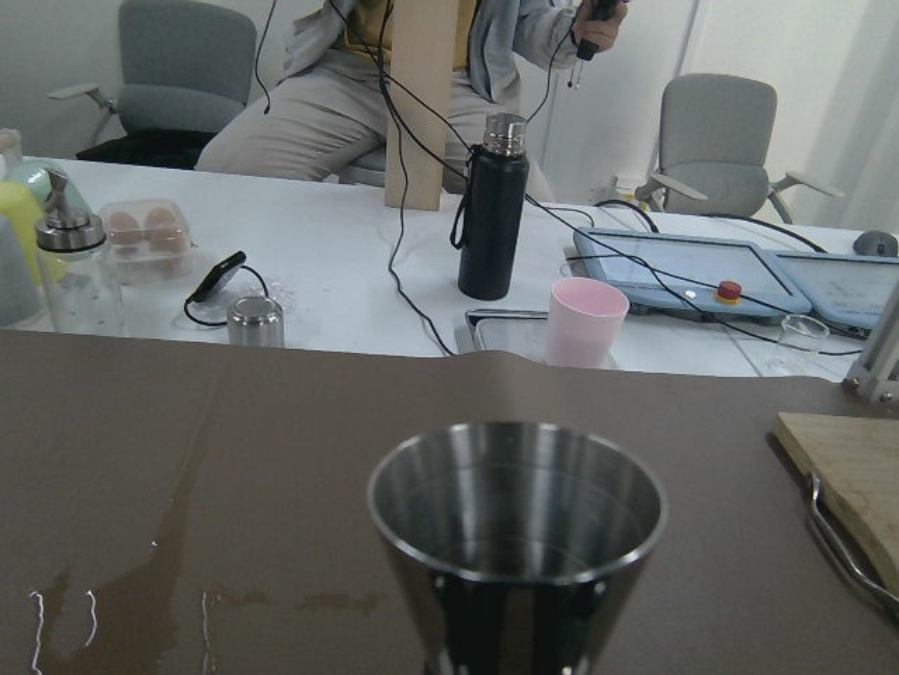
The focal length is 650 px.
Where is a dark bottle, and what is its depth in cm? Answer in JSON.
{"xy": [497, 175], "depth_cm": 77.7}
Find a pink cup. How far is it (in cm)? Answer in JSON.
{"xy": [587, 308], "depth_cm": 64.5}
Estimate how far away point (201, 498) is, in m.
0.39
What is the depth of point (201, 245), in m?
0.91
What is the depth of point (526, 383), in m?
0.53
